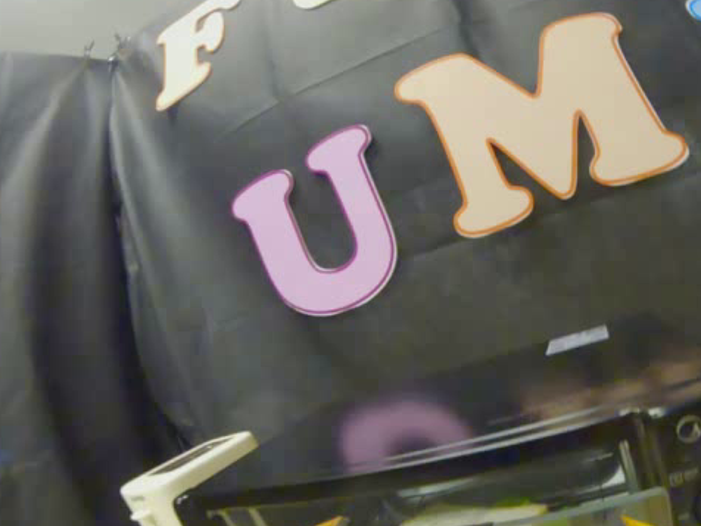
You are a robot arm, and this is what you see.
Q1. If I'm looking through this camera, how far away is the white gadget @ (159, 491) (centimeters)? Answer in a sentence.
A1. The estimated depth of the white gadget @ (159, 491) from the camera is 51.0 cm.

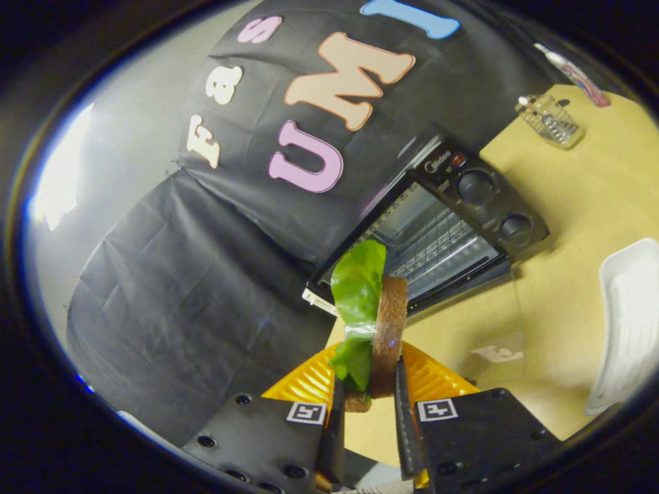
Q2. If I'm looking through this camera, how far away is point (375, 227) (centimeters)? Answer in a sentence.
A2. The estimated depth of point (375, 227) from the camera is 27.8 cm.

